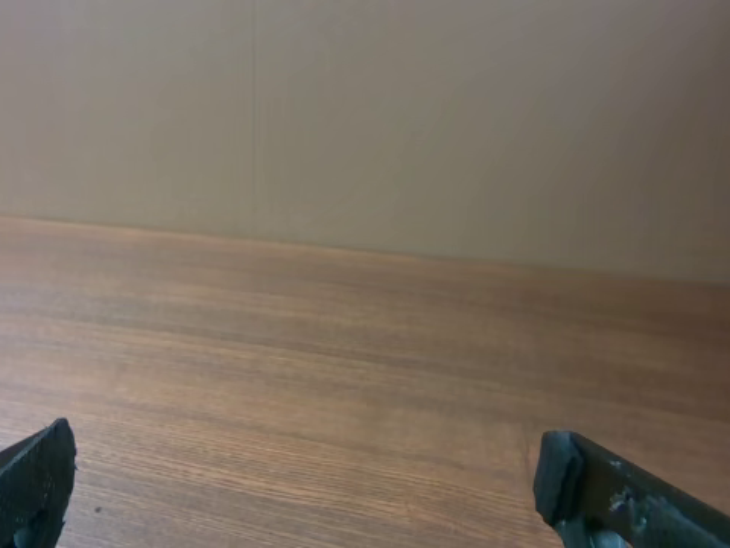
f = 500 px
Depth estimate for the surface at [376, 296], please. 52.2 cm
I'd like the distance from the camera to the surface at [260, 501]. 28.9 cm
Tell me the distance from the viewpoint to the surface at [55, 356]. 39.0 cm
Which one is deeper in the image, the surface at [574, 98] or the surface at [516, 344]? the surface at [574, 98]
